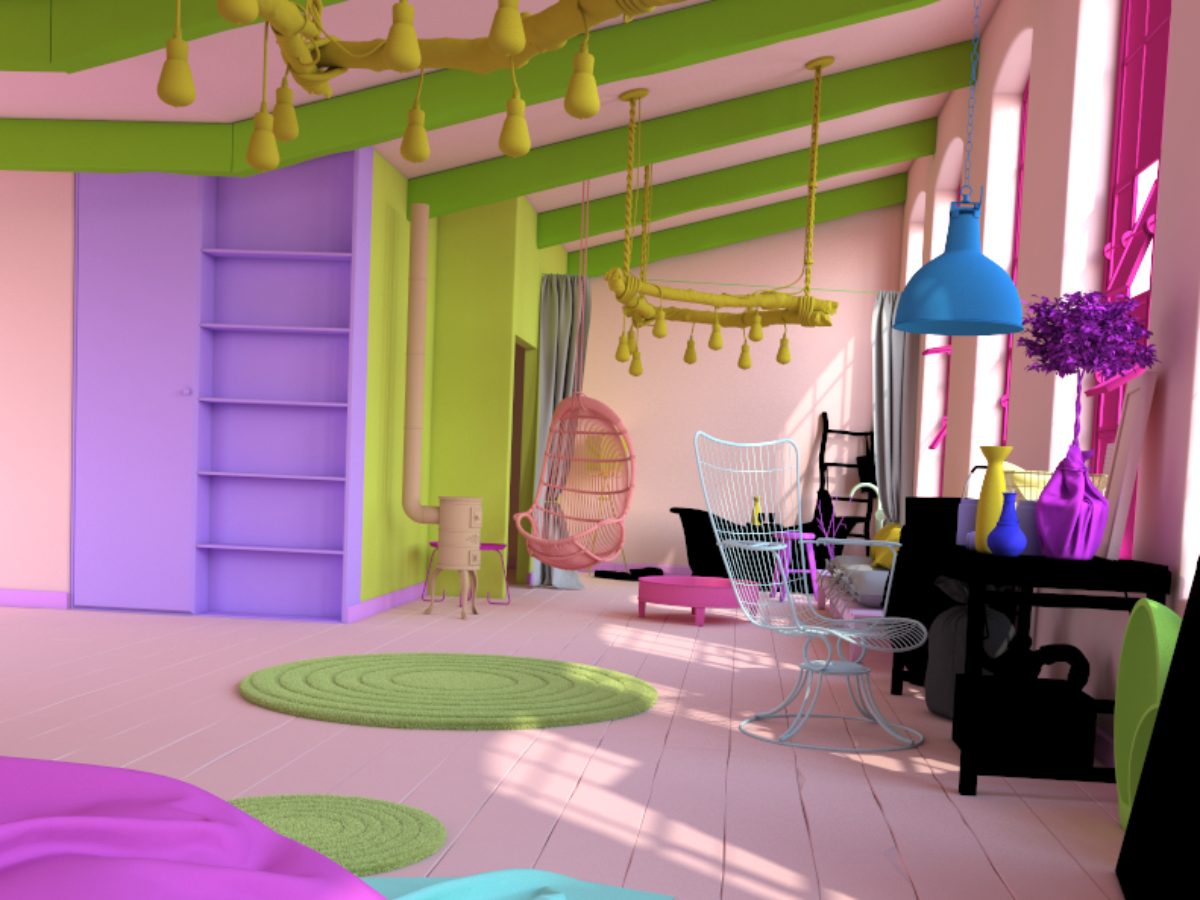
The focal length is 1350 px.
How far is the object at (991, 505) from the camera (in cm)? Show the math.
Edges: (995, 445), (987, 552)
True size ~ 38.7 cm
Size in pixels = sqrt((995 - 987)**2 + (552 - 445)**2) = 107 px
Depth = focal length * true size / size in pixels = 1350 * 38.7 / 107 = 488.3 cm
